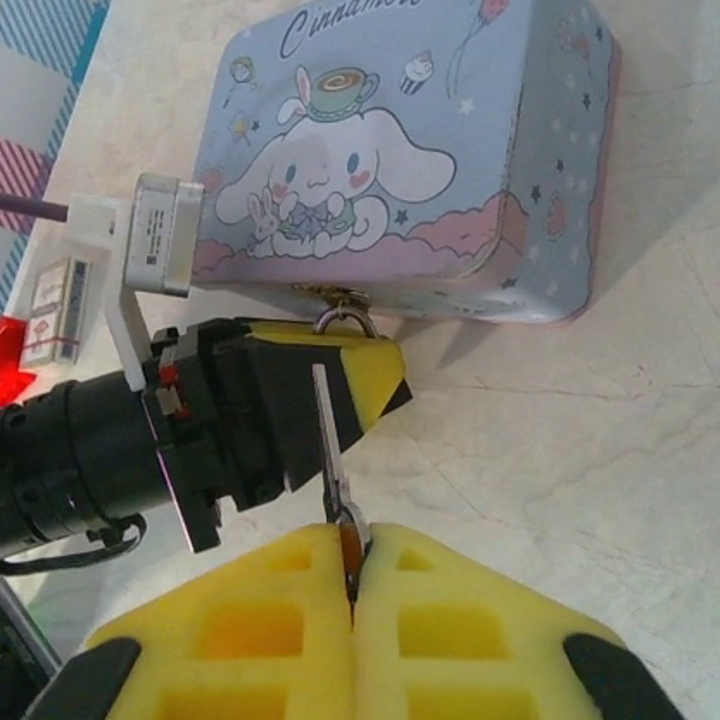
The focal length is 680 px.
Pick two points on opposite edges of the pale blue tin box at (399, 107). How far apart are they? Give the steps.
Actual span: about 17.6 cm
Edge pixels: (217, 85), (607, 133)
Span in the image = sqrt((607 - 217)^2 + (133 - 85)^2) = 393 px
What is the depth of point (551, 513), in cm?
24.7
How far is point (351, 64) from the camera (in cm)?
26.2
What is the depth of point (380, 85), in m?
0.249
